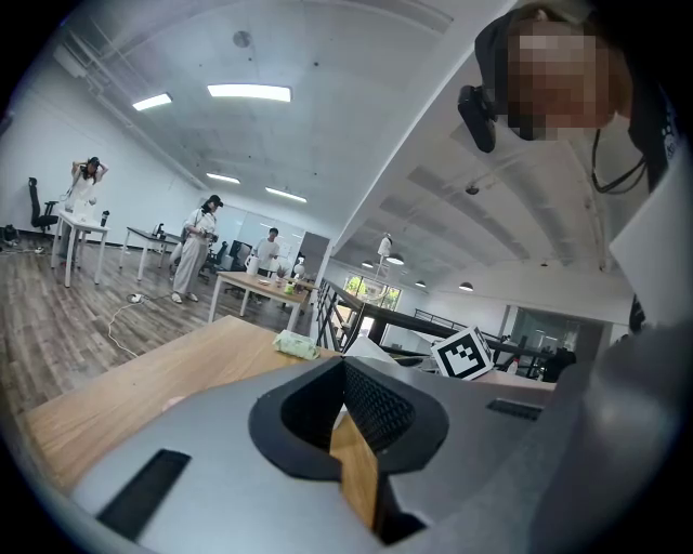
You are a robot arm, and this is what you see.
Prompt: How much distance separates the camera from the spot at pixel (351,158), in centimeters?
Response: Maybe 319.0 centimeters.

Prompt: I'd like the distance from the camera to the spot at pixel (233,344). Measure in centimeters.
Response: Its depth is about 49.1 centimeters.

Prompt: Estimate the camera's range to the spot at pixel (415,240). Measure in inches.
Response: Its depth is about 210.8 inches.

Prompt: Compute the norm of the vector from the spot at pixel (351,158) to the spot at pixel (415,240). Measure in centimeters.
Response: Roughly 346.2 centimeters in a straight line.

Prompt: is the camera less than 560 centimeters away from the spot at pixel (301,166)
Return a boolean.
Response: True

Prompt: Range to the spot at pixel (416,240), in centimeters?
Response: 533.0 centimeters from the camera.

